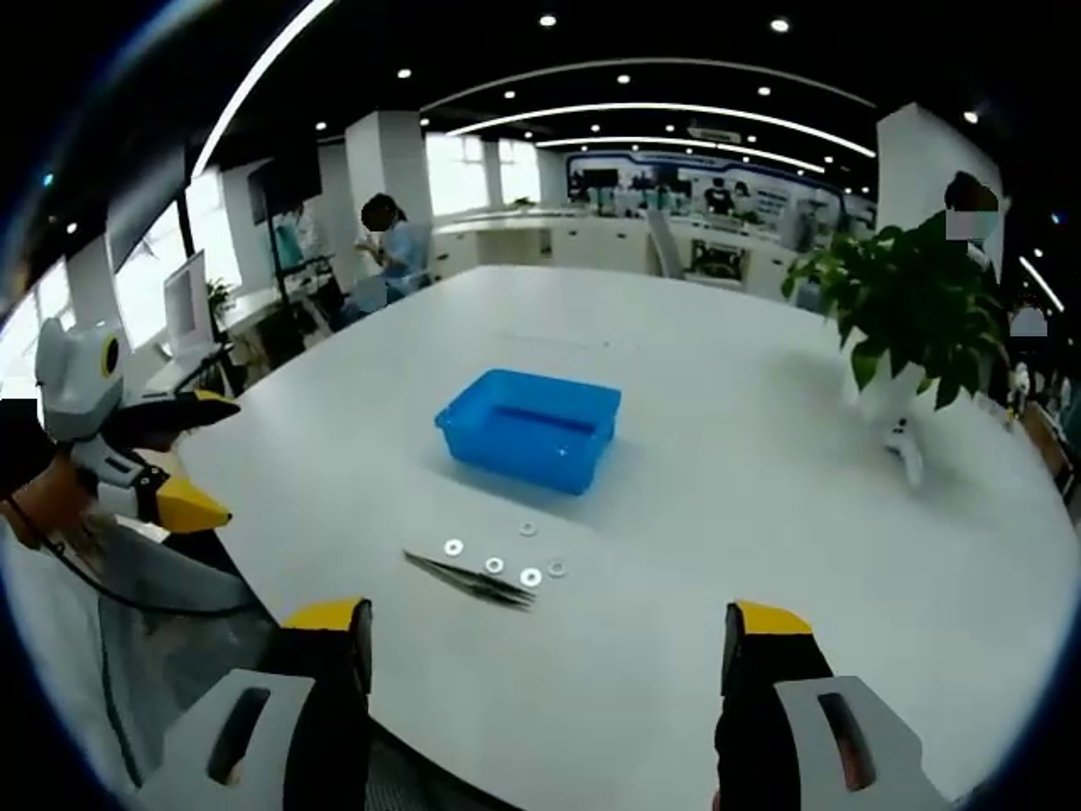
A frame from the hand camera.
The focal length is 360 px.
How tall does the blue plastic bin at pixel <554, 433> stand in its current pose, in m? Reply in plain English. Its top is 0.056 m up.
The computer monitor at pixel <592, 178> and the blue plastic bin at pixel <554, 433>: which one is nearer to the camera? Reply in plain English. Should be the blue plastic bin.
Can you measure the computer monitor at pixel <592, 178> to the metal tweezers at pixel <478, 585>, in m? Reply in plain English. It's about 5.899 m.
